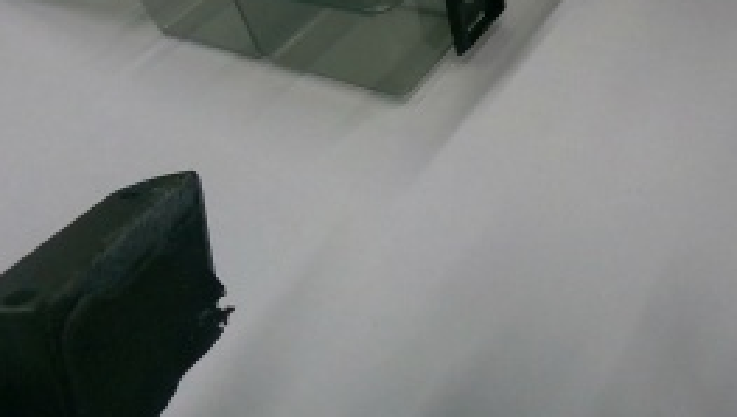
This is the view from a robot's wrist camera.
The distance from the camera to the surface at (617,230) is 14.4 cm.
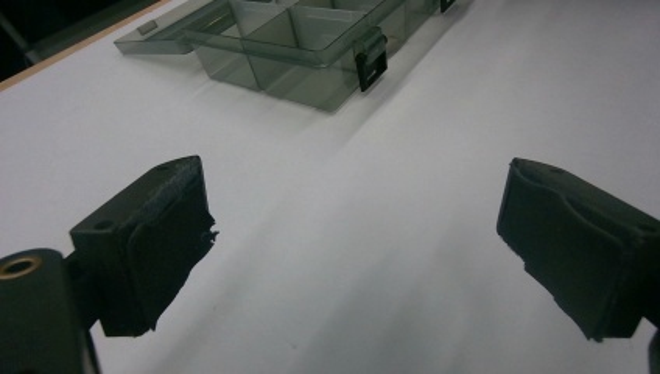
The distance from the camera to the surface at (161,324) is 13.7 cm.
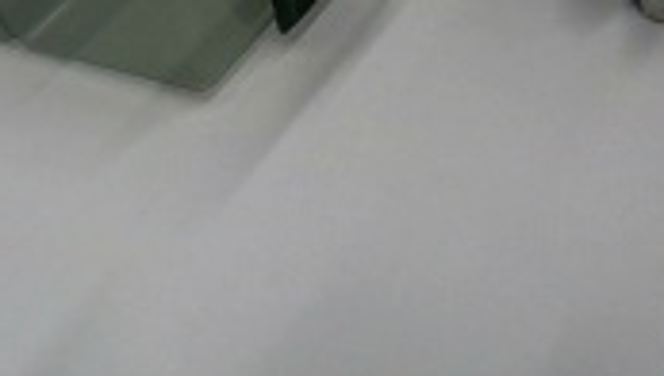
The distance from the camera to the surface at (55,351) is 14.8 cm.
